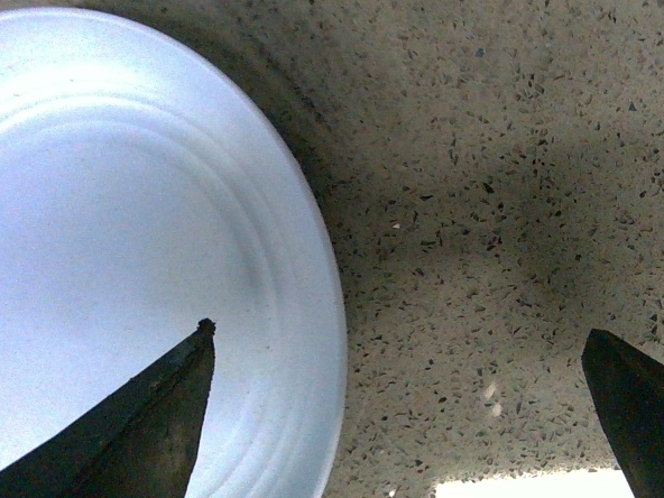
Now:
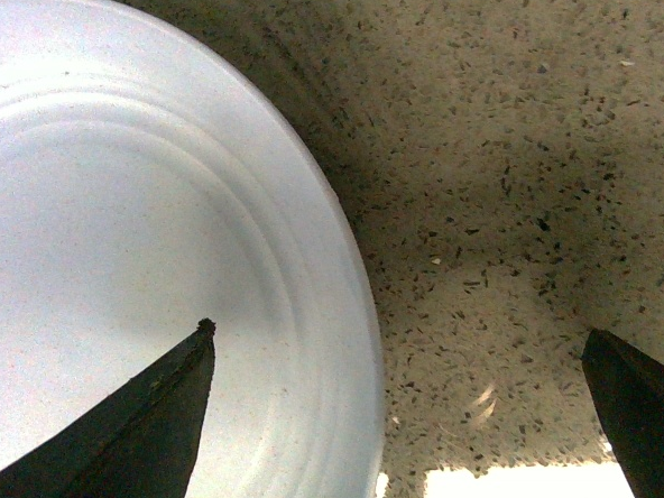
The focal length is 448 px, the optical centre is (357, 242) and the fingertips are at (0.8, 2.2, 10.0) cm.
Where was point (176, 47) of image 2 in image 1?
[168, 54]
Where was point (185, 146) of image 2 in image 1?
[180, 141]
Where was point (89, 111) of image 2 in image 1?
[91, 112]
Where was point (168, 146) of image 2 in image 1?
[164, 141]
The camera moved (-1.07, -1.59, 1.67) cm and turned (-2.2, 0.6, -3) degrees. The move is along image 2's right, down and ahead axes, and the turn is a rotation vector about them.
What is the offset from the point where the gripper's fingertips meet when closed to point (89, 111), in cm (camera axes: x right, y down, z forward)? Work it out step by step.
Match in image 1: (91, 112)
Lens distortion: small
With the camera's turn undone = (91, 112) rotated by (2.2, -0.6, 3) degrees = (89, 78)
Shift in y = 78 − 111 = -33 px
Pixels from centre = 78 − 242 = -164 px
Depth = (focal length × move down − pixels from centre × move ahead) / shift = (448 × (-1.59) − (-164) × 1.67) / (-33) = (-712.32 − (-273.88)) / (-33) = -438.44 / (-33) = 13.3 cm
Right of the camera = (x − centre x) × depth / focal length = (89 − 357) × 13.3 / 448 = -8.0 cm
Down from the camera = (y − centre y) × depth / focal length = (111 − 242) × 13.3 / 448 = -3.9 cm
From the fingertips = (right, down, depth) − fingertips = (-8.0, -3.9, 13.3) − (0.8, 2.2, 10.0) = (-8.8, -6.1, 3.3) cm
Would closing now pinch that exact spot? no
